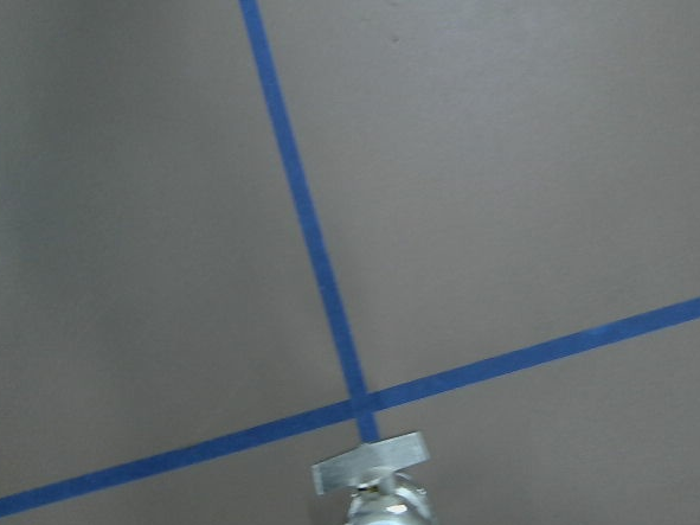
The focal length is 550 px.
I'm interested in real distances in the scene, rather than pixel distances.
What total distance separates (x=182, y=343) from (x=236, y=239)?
6.3 cm

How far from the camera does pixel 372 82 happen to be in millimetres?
304

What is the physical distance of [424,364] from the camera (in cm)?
28.4

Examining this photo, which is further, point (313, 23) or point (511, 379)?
point (313, 23)

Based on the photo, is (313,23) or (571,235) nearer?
(571,235)

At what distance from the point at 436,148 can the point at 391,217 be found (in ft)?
0.147

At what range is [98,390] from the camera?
301 millimetres

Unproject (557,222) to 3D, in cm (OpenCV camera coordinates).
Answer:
(10.9, -2.1, 28.4)

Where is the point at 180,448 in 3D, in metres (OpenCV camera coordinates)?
(-0.090, 0.099, 0.293)

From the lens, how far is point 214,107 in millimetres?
312

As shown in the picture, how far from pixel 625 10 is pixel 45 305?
359mm

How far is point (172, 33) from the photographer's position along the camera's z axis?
31.9 cm

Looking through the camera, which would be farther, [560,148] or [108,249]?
[108,249]

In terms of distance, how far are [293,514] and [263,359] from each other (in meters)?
0.081

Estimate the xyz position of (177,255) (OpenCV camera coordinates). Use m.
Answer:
(-0.096, -0.004, 0.305)

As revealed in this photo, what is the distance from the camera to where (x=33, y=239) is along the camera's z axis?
0.315 meters

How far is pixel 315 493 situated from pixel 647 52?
0.957ft

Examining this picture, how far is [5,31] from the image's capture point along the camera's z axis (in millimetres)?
331

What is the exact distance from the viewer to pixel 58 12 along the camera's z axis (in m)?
0.329

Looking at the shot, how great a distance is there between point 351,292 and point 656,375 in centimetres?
16.0

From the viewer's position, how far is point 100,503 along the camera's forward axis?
29.5 cm
